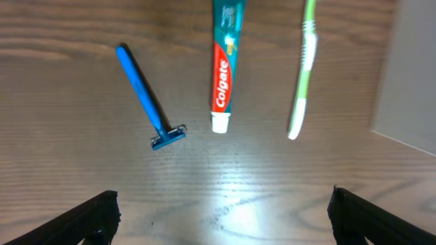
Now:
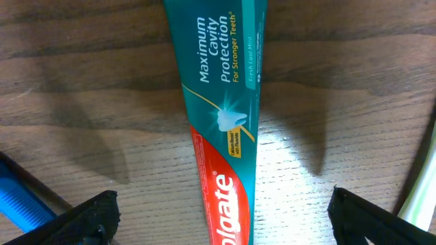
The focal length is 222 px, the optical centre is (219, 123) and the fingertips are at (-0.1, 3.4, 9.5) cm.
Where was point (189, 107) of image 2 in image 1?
[215, 34]
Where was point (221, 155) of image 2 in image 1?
[224, 53]
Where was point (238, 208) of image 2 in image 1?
[228, 76]
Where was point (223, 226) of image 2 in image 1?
[220, 85]
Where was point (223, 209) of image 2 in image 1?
[221, 77]
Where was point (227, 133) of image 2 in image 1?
[227, 45]
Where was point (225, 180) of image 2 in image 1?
[224, 63]
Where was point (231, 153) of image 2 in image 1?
[228, 52]
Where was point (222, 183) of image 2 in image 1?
[223, 64]
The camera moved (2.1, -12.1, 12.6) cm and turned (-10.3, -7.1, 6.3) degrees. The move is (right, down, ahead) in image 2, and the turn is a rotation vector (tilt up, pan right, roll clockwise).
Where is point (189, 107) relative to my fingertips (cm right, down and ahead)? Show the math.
In image 1: (215, 34)
Lens distortion: small
Corrected for the turn = (215, 34) rotated by (10.3, 7.1, -6.3) degrees = (230, -17)
Shift in y = -17 - 107 = -124 px
Pixels from centre = -17 - 123 = -140 px
Depth = (focal length · move down - pixels from centre · move ahead) / shift = (222 · (-12.1) - (-140) · 12.6) / (-124) = (-2686.2 - (-1764)) / (-124) = -922.2 / (-124) = 7.4 cm
Right of the camera = (x - centre x) · depth / focal length = (189 - 219) · 7.4 / 222 = -1.0 cm
Down from the camera = (y - centre y) · depth / focal length = (107 - 123) · 7.4 / 222 = -0.5 cm
Offset = (right, down, depth) - fingertips = (-1.0, -0.5, 7.4) - (-0.1, 3.4, 9.5) = (-0.9, -3.9, -2.1) cm
Between the fingers? no
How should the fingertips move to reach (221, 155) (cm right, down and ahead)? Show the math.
In image 1: (224, 53)
Lens distortion: small
Corrected for the turn = (224, 53) rotated by (10.3, 7.1, -6.3) degrees = (242, 3)
Shift in y = 3 - 155 = -152 px
Pixels from centre = 3 - 123 = -120 px
Depth = (focal length · move down - pixels from centre · move ahead) / shift = (222 · (-12.1) - (-120) · 12.6) / (-152) = (-2686.2 - (-1512)) / (-152) = -1174.2 / (-152) = 7.7 cm
Right of the camera = (x - centre x) · depth / focal length = (221 - 219) · 7.7 / 222 = 0.1 cm
Down from the camera = (y - centre y) · depth / focal length = (155 - 123) · 7.7 / 222 = 1.1 cm
Offset = (right, down, depth) - fingertips = (0.1, 1.1, 7.7) - (-0.1, 3.4, 9.5) = (0.2, -2.3, -1.8) cm
Between the fingers? no
